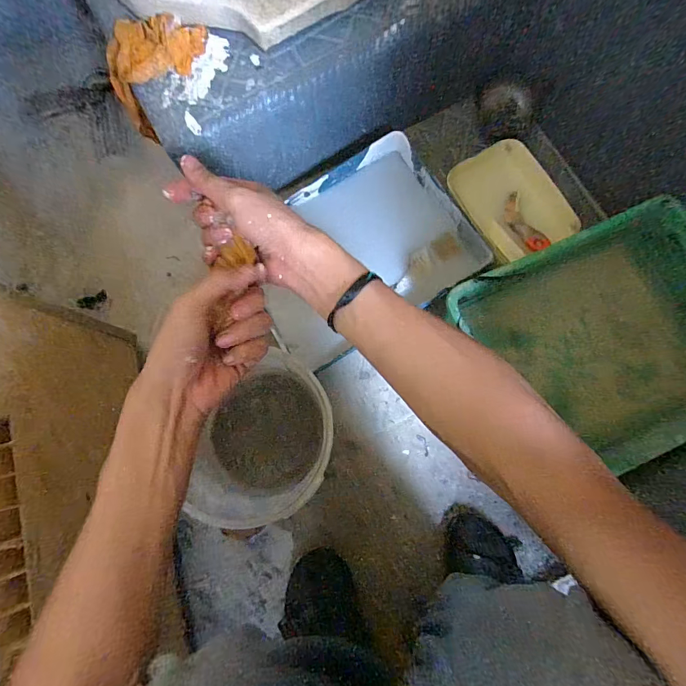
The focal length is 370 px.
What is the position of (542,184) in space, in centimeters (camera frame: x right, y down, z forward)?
(31.8, -25.3, 59.2)

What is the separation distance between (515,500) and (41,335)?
0.50 m

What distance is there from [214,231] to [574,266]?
659 millimetres

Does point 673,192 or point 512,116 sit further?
point 512,116

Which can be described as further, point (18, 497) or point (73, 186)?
point (73, 186)

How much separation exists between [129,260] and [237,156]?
289 mm

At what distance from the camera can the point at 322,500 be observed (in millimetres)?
613

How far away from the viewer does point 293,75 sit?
51.6cm

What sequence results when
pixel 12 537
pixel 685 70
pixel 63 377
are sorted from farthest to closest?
pixel 685 70
pixel 63 377
pixel 12 537

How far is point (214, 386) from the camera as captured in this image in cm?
31.3

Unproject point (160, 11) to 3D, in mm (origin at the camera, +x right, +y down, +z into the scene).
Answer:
(-245, -446, 498)

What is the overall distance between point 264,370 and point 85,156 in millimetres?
584

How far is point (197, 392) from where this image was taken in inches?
11.94

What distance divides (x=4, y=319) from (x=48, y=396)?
90mm

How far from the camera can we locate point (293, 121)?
564mm

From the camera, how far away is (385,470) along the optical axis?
0.62 m

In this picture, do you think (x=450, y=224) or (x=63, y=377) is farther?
(x=450, y=224)

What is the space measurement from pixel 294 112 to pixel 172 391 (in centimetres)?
46.2

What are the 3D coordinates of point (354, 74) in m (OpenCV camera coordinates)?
(0.017, -0.399, 0.550)

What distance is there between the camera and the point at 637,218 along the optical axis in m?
0.58

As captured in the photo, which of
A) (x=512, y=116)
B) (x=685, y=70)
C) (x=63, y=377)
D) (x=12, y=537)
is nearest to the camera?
(x=12, y=537)

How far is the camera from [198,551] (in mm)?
586

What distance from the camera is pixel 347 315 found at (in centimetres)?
31.5
